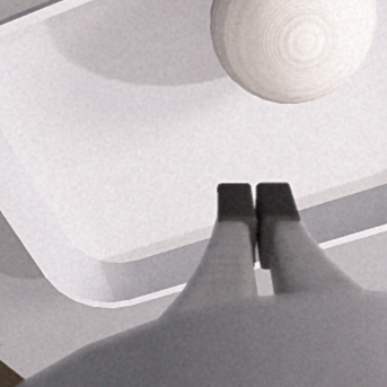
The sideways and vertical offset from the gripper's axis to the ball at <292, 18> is 1 centimetre right and 4 centimetres up.
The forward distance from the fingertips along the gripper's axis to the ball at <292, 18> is 4 centimetres.
